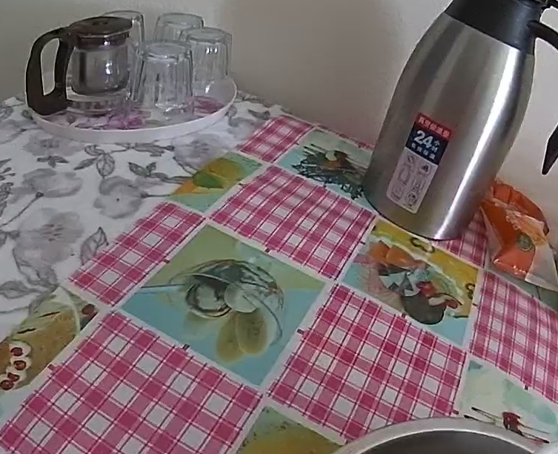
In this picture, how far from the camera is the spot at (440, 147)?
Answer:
approx. 39.4 centimetres
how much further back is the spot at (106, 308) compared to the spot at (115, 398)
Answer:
approx. 5.1 centimetres
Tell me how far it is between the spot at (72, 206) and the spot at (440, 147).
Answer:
approx. 33.4 centimetres
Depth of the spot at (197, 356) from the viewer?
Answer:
approx. 28.7 centimetres
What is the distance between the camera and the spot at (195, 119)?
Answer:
approx. 51.6 centimetres
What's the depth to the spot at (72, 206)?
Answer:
approx. 38.3 centimetres
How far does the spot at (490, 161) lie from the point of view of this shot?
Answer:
approx. 40.2 centimetres
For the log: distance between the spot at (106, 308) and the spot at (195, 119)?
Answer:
approx. 28.3 centimetres
